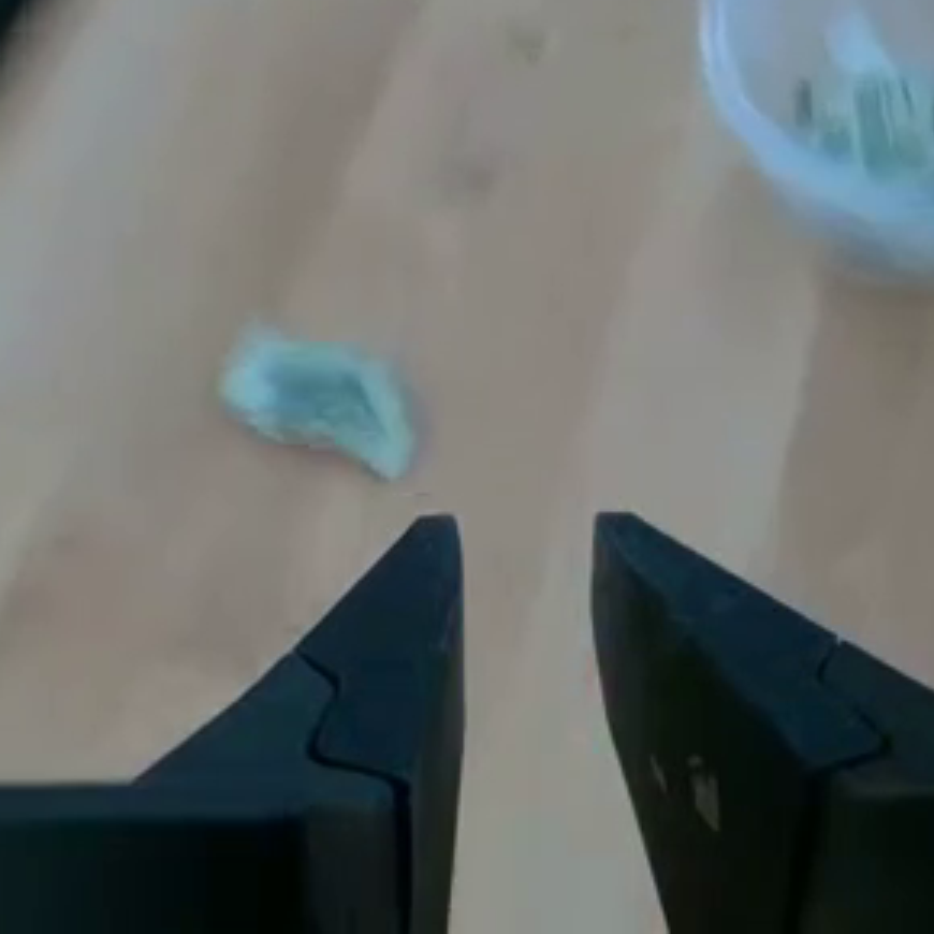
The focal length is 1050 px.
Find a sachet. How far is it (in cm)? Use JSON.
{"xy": [320, 397], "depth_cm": 27.6}
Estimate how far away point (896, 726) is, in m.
0.06
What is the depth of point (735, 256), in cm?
26.4
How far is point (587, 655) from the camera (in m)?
0.23
